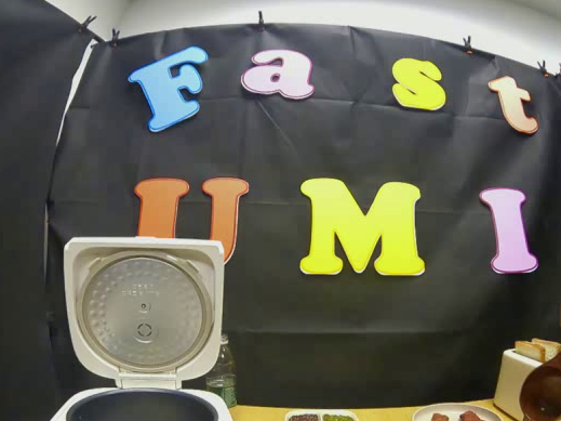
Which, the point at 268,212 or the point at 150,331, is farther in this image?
the point at 268,212

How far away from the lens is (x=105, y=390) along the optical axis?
385mm

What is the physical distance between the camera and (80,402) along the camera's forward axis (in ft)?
1.037

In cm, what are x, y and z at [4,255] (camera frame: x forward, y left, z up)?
(66.0, 68.9, -8.2)

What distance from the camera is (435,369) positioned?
0.744 metres

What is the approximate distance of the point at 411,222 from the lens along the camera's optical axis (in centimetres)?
88.3

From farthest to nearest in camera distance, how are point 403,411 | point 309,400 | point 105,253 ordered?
point 309,400 > point 403,411 > point 105,253

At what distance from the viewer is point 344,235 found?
87.5 cm

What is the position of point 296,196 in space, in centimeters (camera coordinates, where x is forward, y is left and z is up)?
(90.6, -4.2, 4.3)

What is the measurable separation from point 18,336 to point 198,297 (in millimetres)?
618

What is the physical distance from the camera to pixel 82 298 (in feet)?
1.306

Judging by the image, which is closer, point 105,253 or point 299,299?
point 105,253

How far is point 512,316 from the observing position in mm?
766

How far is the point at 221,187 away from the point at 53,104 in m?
0.632

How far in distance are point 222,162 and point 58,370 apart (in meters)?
0.802

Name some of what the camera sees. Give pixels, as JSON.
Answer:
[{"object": "wooden ladle", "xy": [547, 390]}]

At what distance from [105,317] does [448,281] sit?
0.796 metres

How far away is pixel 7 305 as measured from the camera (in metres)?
0.629
